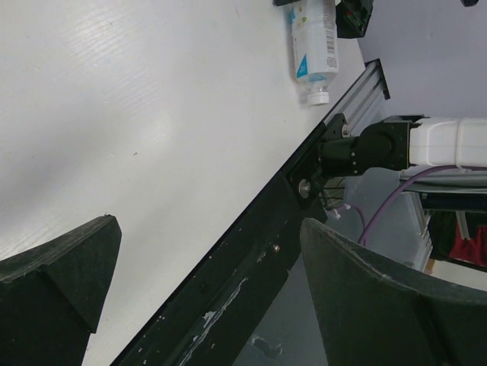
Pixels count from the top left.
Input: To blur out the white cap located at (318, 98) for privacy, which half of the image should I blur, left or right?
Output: right
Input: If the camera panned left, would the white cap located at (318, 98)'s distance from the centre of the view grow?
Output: yes
